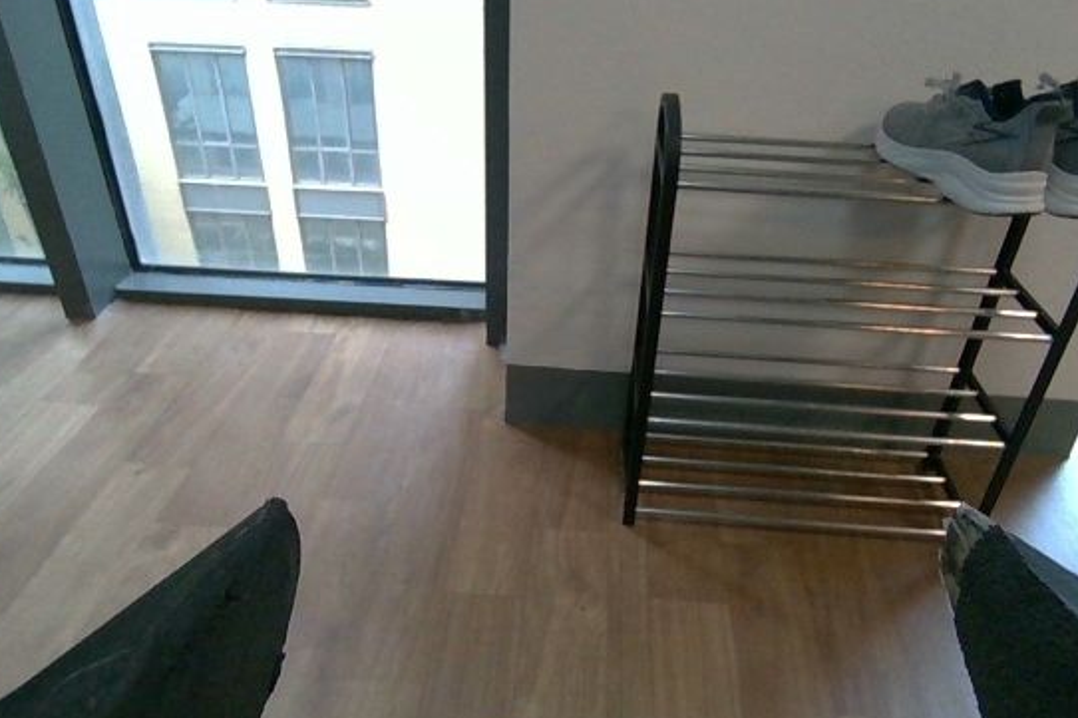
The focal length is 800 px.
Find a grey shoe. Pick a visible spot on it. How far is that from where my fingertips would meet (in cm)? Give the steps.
Where the fingertips would meet: pixel (612, 529), depth ~ 10.2 cm
Grey shoe: pixel (977, 140), depth ~ 70.4 cm
Forward = object depth - fingertip depth = 70.4 - 10.2 = 60.2 cm
Right of the fingertips ~ 38.0 cm
Down from the fingertips ~ -21.9 cm
Straight-line distance = sqrt(forward**2 + right**2 + down**2) = sqrt(60.2**2 + 38.0**2 + (-21.9)**2) = 74.5 cm
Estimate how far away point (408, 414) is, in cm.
119.4
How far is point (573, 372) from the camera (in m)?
1.17
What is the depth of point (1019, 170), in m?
0.68
